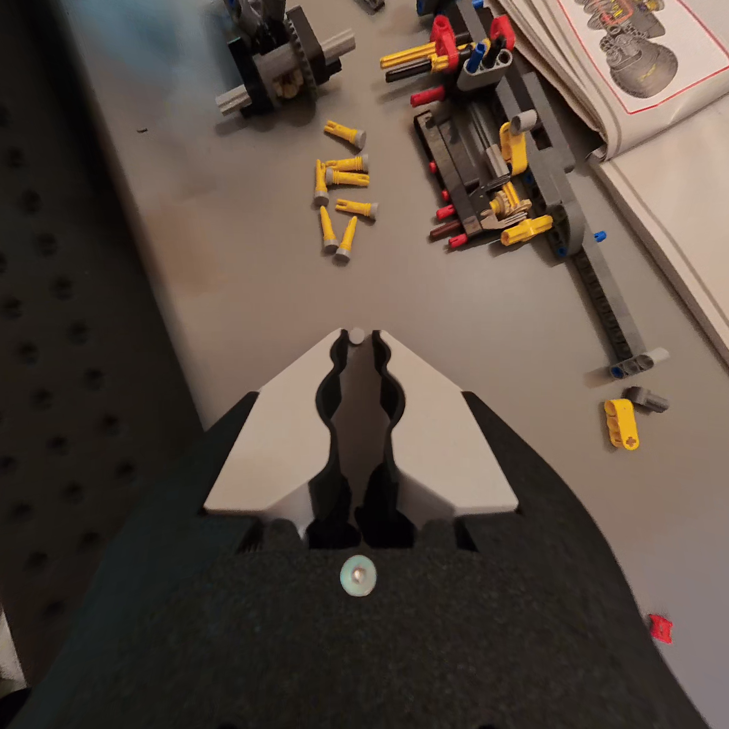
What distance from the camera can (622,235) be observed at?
15.6cm

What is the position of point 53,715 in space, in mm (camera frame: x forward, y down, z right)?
(40, 45, -40)

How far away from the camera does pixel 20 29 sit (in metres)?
0.146

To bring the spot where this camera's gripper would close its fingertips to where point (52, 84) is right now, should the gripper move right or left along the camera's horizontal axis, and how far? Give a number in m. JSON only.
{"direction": "left", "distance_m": 0.150}

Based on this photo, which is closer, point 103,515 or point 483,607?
point 483,607

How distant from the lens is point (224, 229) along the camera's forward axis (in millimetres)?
158

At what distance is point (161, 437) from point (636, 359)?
0.213 m

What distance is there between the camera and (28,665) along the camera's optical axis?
127mm

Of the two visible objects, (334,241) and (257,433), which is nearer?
(257,433)

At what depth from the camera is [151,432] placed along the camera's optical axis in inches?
5.25

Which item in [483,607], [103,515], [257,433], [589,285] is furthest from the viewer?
[589,285]

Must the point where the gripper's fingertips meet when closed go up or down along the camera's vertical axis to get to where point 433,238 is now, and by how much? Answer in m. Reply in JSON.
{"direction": "up", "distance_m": 0.050}

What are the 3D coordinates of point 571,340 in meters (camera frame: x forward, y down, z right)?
(0.154, -0.012, 0.104)

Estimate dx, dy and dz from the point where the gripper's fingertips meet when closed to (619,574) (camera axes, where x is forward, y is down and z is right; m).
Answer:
(-0.099, 0.052, 0.045)

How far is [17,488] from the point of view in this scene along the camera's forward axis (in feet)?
0.428

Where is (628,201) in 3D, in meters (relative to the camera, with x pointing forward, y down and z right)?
(0.152, -0.081, 0.132)

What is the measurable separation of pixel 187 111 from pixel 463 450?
212mm

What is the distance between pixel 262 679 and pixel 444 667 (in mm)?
24

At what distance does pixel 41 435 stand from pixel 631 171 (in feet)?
0.993

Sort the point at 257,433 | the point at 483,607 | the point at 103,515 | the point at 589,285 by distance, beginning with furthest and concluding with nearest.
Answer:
the point at 589,285, the point at 103,515, the point at 257,433, the point at 483,607

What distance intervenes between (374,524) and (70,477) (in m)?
0.135

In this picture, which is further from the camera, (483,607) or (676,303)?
(676,303)

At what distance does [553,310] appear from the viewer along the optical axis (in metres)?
0.155

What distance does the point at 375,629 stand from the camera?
44mm

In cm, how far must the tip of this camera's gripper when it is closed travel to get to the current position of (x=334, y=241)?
4.8

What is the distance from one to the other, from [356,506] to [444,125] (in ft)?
0.635

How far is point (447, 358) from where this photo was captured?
0.505ft
